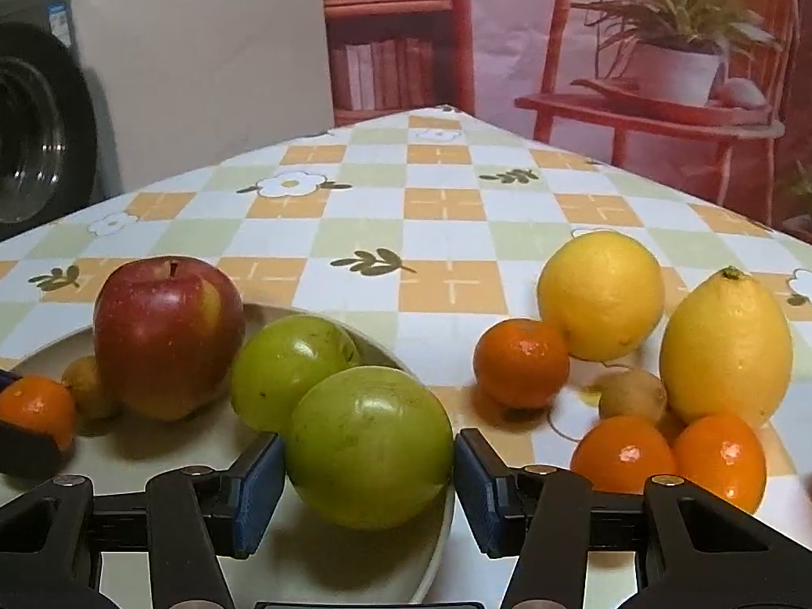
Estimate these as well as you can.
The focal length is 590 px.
Input: To help a person at the camera spot the red apple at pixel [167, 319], should I tell them it's right or left of the green fruit at pixel [367, 439]?
Output: Left
Input: If this photo were rotated a full 360 degrees, would the red apple end up to the left or right of the green fruit at pixel [367, 439]?
Output: Left
Input: Is the claim 'the red apple is nearer the camera than the green fruit at pixel [367, 439]' false?
Output: Yes
Input: If the green fruit at pixel [367, 439] gets picked up only if it is not farther from the camera than the red apple, does the green fruit at pixel [367, 439] get picked up?
Output: Yes
